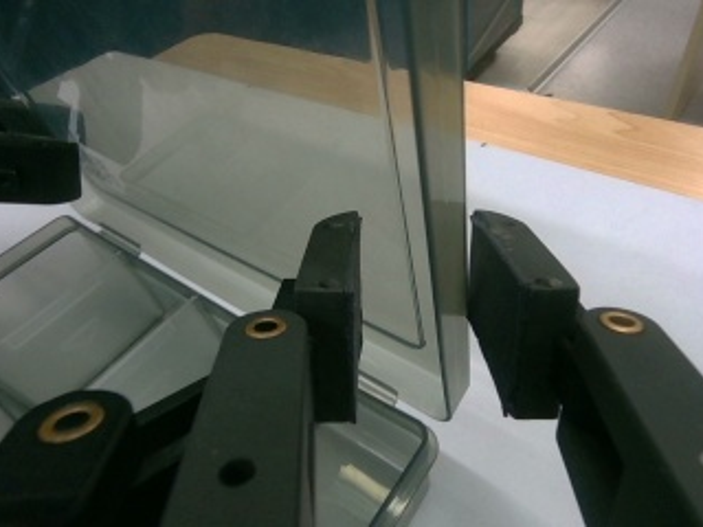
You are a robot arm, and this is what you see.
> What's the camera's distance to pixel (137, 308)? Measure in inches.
Pixel (137, 308) sits about 8.4 in away.
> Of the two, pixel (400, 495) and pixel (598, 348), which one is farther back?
Pixel (400, 495) is farther.
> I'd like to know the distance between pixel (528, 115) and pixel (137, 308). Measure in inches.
About 10.9 in, straight-line.
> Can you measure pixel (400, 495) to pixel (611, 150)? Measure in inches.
Roughly 10.3 in in a straight line.
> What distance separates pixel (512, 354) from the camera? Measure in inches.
3.1 in or so.
